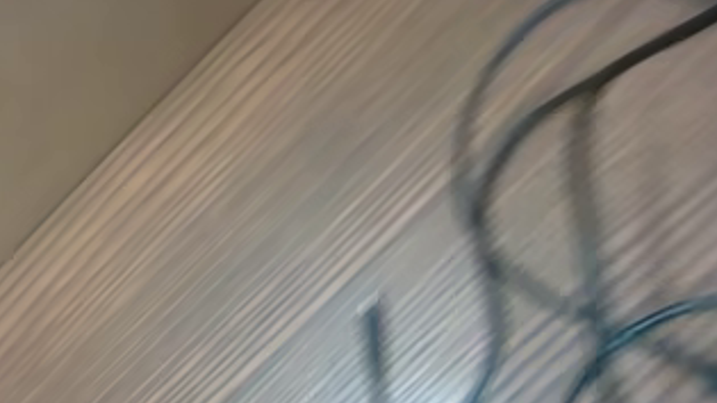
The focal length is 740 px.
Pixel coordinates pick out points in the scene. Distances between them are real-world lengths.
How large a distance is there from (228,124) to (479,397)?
0.690ft

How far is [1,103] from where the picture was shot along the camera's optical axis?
379mm

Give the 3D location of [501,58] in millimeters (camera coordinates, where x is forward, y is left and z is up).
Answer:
(398, -74, 75)

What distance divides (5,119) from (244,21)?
153mm

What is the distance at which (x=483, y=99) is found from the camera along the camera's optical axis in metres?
0.39

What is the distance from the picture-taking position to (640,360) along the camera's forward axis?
0.34 meters

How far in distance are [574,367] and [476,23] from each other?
186mm

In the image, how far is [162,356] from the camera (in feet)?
1.34

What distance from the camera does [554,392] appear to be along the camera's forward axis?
34.4 cm

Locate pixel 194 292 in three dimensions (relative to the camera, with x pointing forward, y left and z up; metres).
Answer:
(0.412, 0.093, -0.052)

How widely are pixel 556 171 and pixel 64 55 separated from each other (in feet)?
0.86

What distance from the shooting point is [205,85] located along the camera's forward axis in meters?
0.45

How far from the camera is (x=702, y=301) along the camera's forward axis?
338 mm

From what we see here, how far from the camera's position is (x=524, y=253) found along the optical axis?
14.40 inches

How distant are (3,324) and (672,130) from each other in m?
0.40

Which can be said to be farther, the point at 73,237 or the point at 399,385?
the point at 73,237

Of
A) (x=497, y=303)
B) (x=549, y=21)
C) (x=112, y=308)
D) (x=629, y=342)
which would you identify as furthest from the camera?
(x=112, y=308)

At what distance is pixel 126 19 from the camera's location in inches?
15.74

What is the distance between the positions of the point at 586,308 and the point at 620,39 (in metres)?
0.14

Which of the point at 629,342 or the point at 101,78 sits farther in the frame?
the point at 101,78

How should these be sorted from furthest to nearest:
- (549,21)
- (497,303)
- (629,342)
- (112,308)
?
1. (112,308)
2. (549,21)
3. (497,303)
4. (629,342)

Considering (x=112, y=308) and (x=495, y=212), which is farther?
(x=112, y=308)

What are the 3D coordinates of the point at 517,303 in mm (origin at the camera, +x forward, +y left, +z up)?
(360, -75, -49)
